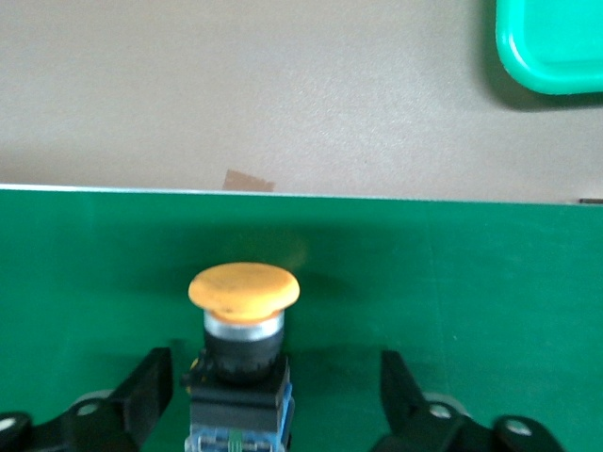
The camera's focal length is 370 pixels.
**How far does the surface at (581, 88) lie from the point of view of this shot?**
Approximately 17.4 centimetres

**Estimate how far from the lens the surface at (543, 236) is.**
Approximately 13.6 centimetres

**Next, the distance between the surface at (263, 235) and the surface at (536, 379).**
Approximately 12.1 centimetres

**If you stretched a string from the surface at (586, 279) straight to the surface at (581, 88), how long would it be?**
Approximately 9.8 centimetres

**quick q: the surface at (586, 371) under 10 centimetres from the cam? Answer yes or no.**
No

**The surface at (89, 310) — depth?**
Approximately 15.2 centimetres

